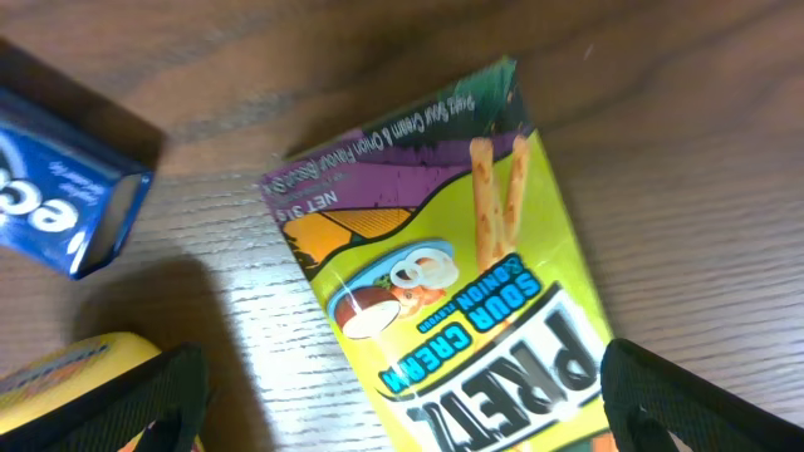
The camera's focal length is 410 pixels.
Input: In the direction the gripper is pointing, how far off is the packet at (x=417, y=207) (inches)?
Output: 1.2 inches along the approach axis.
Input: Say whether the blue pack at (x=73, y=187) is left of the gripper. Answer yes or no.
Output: yes
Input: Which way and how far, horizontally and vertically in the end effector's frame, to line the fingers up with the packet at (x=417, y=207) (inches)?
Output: Shift 0.2 inches right and 1.2 inches up.
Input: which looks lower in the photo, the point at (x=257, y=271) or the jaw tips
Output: In the photo, the jaw tips appear lower than the point at (x=257, y=271).
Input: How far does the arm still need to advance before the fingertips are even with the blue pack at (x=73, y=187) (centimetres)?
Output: About 3.9 centimetres along the axis.
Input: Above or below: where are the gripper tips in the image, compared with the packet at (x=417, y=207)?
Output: In the image, the gripper tips are below the packet at (x=417, y=207).
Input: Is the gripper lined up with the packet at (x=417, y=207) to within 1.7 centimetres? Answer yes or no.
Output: no
